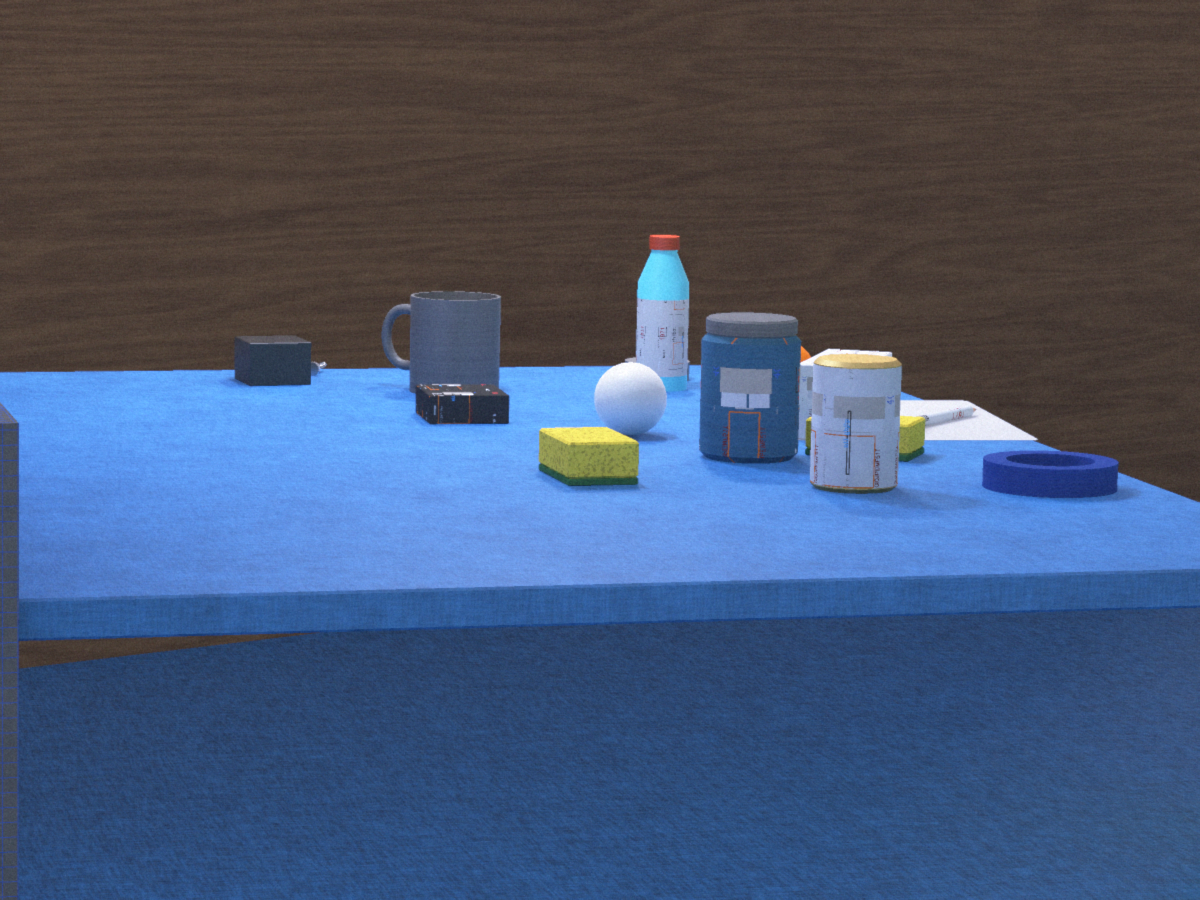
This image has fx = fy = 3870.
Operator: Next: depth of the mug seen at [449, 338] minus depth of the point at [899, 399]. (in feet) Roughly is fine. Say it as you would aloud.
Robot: Two feet
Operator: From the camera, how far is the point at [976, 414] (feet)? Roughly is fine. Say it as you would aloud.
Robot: Twelve feet
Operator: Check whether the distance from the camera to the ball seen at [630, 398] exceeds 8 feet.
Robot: Yes
